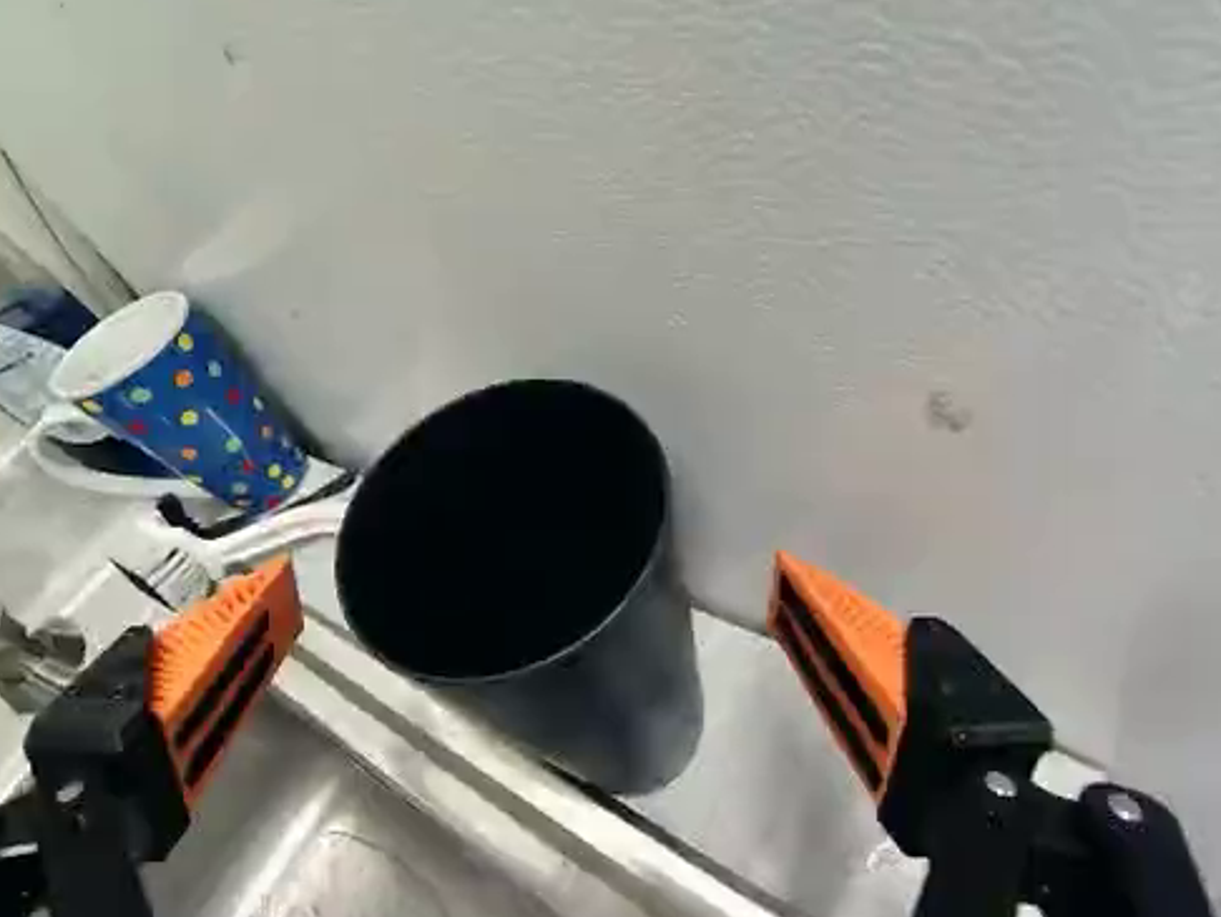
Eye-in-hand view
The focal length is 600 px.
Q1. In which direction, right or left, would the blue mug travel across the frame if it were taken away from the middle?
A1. left

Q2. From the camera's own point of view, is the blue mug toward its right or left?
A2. left

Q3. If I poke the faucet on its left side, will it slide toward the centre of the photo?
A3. yes

